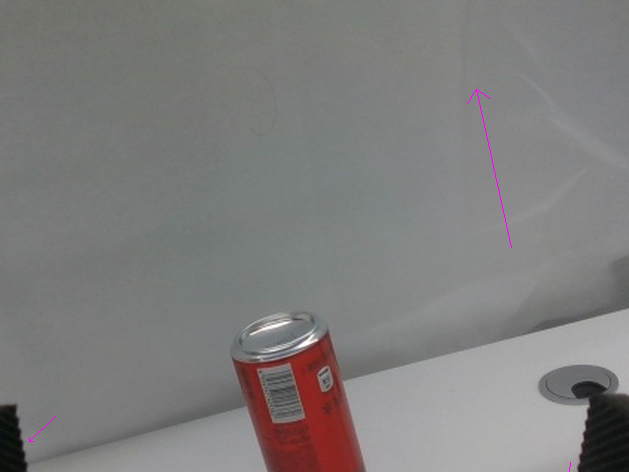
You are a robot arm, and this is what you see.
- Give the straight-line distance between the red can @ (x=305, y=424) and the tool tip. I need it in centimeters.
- Straight-line range from the fingertips to the red can @ (x=305, y=424): 23.1 cm.
